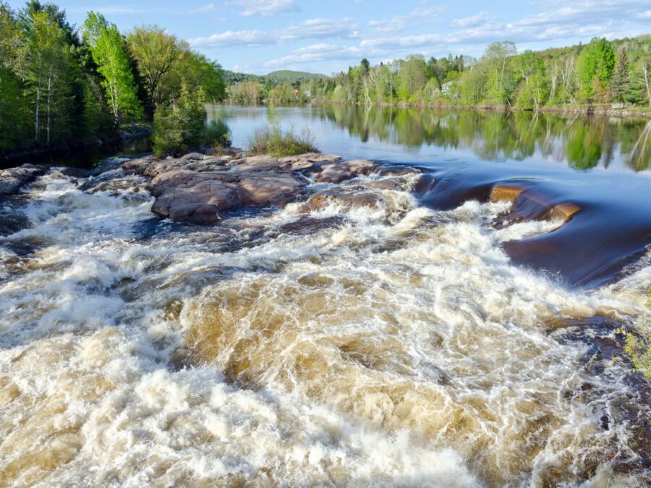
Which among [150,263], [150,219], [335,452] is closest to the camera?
[335,452]

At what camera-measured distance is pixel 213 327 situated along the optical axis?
953 cm

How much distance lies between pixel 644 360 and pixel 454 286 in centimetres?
561

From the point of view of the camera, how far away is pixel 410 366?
8053mm

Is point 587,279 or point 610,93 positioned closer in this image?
point 587,279

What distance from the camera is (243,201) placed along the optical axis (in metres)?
20.0

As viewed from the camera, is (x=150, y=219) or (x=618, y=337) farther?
(x=150, y=219)

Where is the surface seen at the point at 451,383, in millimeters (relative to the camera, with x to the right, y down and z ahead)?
(2376, 2619, 7575)

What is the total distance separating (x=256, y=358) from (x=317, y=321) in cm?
174

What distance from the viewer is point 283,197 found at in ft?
66.8

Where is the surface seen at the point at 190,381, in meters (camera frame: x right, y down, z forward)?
(-2.61, 2.67, 7.78)

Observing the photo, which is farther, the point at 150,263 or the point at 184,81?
the point at 184,81

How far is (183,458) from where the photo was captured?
6137 mm

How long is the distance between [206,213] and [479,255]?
37.8 feet

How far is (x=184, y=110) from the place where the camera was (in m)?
32.7

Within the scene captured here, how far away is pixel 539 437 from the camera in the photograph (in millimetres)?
6490

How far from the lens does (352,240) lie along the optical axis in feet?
48.9

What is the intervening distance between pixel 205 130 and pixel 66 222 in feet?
69.4

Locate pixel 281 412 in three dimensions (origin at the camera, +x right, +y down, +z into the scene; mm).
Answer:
(-782, 2981, 7103)

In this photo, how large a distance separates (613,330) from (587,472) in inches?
171

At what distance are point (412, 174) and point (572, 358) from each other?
17314 millimetres

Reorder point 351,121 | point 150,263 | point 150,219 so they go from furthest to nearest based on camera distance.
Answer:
point 351,121
point 150,219
point 150,263

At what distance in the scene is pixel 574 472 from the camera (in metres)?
5.96
